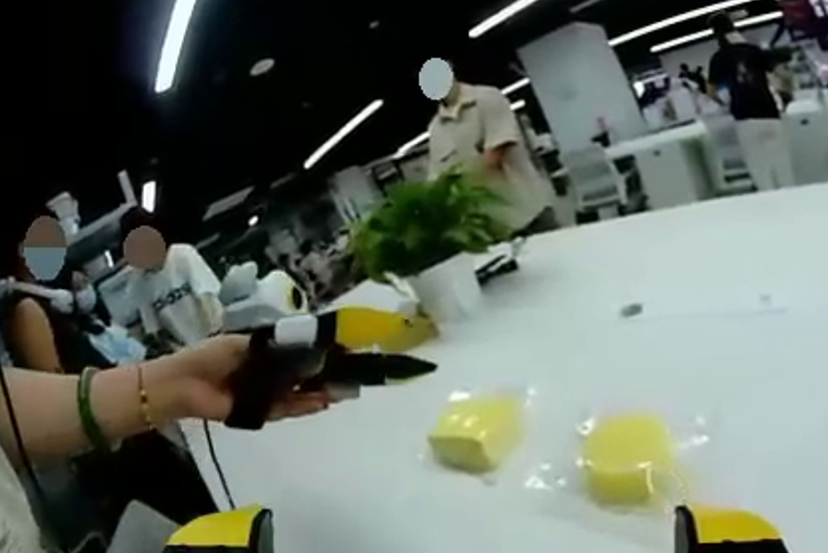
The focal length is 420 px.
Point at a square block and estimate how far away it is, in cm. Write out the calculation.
Location: (475, 434)
Edge pixels: (429, 434), (521, 434)
Size in pixels = 521 - 429 = 92 px
Physical size ≈ 10.2 cm
Depth = focal length × physical size / size in pixels = 420 × 10.2 / 92 = 46.6 cm
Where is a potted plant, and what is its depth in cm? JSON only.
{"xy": [429, 226], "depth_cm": 85.8}
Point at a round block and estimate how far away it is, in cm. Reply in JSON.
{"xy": [627, 456], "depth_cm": 31.1}
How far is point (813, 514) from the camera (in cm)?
20.4
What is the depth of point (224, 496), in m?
0.613
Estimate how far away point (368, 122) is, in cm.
523.1
